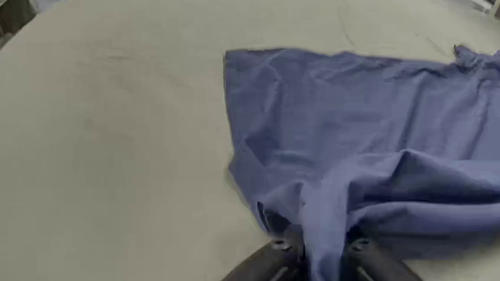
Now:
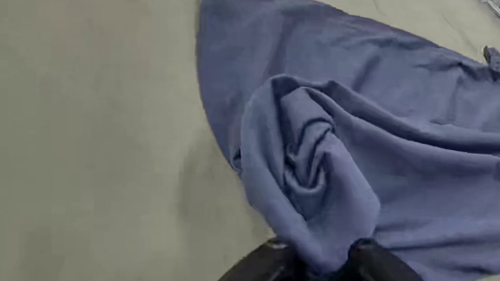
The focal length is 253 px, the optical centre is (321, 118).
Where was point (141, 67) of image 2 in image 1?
[194, 121]
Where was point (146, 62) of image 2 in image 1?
[196, 117]
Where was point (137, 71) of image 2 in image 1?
[192, 124]
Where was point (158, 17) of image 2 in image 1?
[194, 87]
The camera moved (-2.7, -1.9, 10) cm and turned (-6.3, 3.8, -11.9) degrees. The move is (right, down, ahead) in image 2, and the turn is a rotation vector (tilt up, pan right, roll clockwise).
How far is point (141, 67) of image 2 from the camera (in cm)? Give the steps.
In image 1: (194, 121)
Lens distortion: too large to triangulate
Estimated depth ≈ 14.5 cm
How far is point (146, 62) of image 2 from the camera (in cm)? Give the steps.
In image 1: (196, 117)
Lens distortion: too large to triangulate
Estimated depth ≈ 14.9 cm
